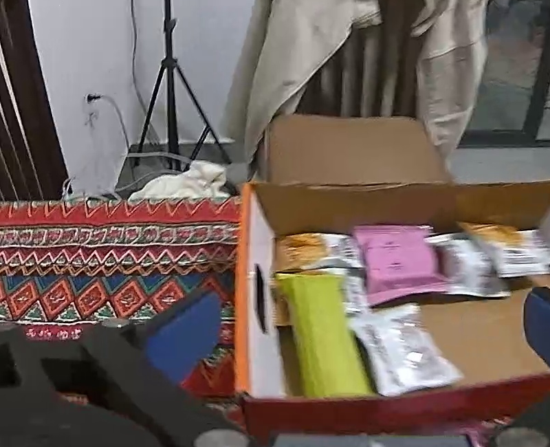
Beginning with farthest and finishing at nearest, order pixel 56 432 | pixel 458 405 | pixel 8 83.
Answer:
pixel 8 83
pixel 458 405
pixel 56 432

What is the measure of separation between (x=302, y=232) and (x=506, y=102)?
195.2 centimetres

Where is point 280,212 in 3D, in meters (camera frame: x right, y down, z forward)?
(0.005, -0.011, 0.483)

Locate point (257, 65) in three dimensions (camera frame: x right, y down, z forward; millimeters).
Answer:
(-47, -356, 1134)

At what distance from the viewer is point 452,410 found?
1.009 feet

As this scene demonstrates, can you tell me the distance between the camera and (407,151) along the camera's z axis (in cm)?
109.1

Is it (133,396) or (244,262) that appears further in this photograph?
(244,262)

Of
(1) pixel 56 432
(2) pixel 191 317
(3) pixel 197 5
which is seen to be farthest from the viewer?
(3) pixel 197 5

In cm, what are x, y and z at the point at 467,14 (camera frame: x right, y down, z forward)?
(42.9, -47.6, 103.9)

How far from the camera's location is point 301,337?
15.13 inches

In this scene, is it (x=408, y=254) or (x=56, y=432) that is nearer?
(x=56, y=432)

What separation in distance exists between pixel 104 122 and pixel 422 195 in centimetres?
125.8

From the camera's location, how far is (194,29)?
161.3cm

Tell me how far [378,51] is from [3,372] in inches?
45.84

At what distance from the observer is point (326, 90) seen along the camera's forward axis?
1.193 meters

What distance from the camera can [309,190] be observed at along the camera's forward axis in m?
0.471

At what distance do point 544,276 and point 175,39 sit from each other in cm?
147.0

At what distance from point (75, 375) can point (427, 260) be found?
1.318 feet

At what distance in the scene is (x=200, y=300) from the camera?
0.143 metres

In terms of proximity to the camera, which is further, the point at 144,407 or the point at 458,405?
the point at 458,405

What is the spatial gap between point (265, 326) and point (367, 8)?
0.894 metres

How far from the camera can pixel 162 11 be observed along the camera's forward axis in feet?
5.068

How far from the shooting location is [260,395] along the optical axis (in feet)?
1.031
